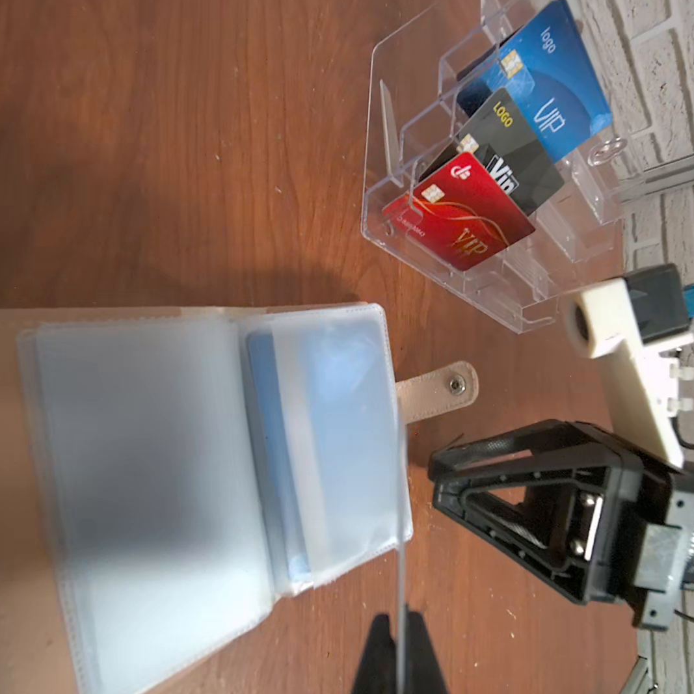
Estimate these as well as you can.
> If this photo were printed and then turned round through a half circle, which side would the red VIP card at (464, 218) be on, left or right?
Left
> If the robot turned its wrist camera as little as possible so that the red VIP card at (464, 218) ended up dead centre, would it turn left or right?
Right
